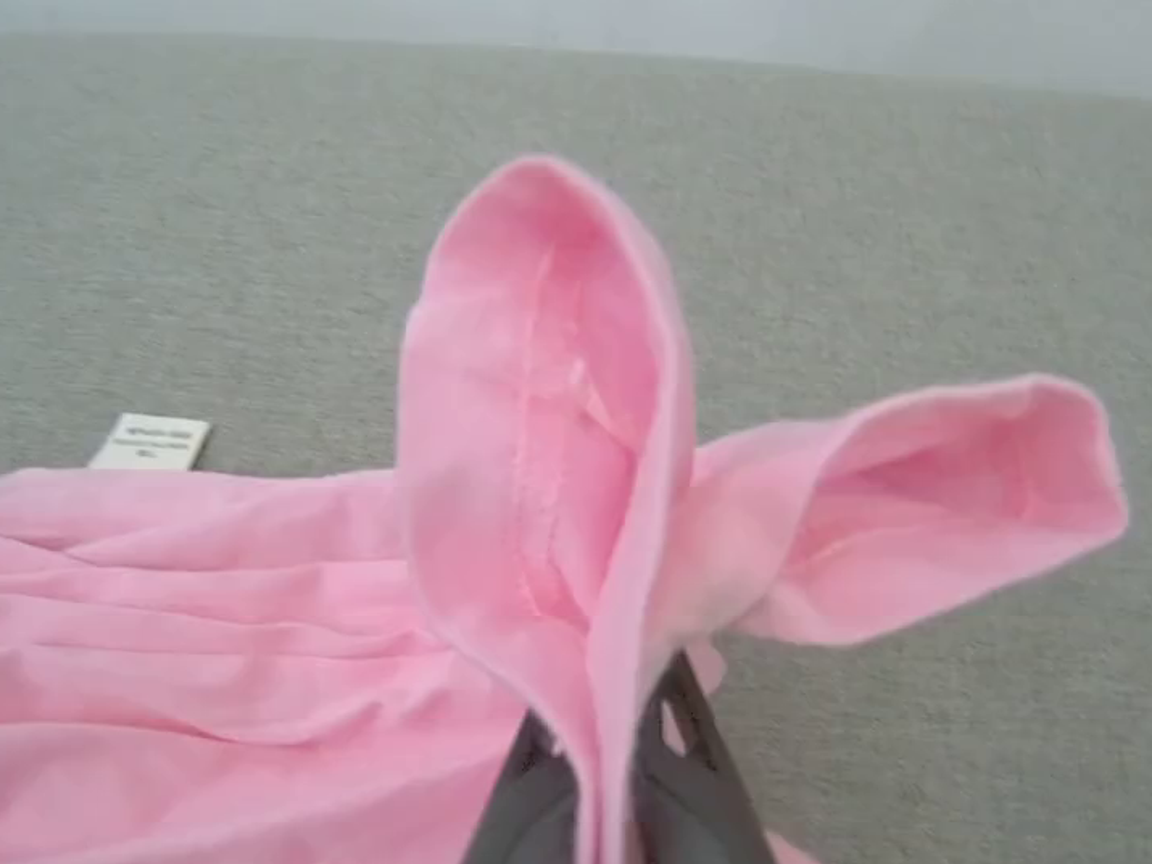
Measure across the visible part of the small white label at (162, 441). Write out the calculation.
Physical span ≈ 2.9 cm
Edge pixels: (106, 440), (202, 443)
Span in the image = √((202 - 106)² + (443 - 440)²) = 96 px
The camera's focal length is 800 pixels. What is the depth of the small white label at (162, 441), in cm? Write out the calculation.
Depth = focal length · physical span / span in the image = 800 · 2.9 / 96 = 24.2 cm
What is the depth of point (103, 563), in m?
0.197
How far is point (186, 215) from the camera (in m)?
0.278
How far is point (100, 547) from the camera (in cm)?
19.7
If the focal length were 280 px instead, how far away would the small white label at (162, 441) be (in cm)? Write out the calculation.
Depth = focal length · physical span / span in the image = 280 · 2.9 / 96 = 8.5 cm
